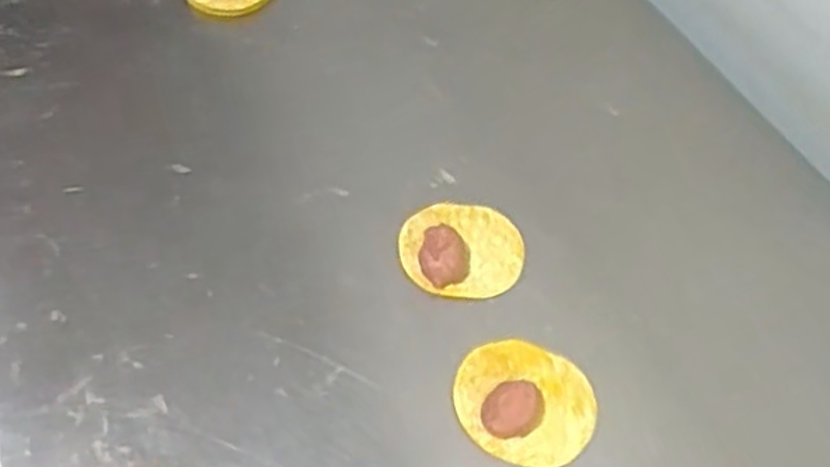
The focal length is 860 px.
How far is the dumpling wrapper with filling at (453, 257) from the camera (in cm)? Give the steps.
Edges: (396, 249), (525, 249)
Physical span ≈ 8.9 cm
Apparent span = 525 - 396 = 129 px
Distance from the camera = focal length * physical span / apparent span = 860 * 8.9 / 129 = 59.3 cm
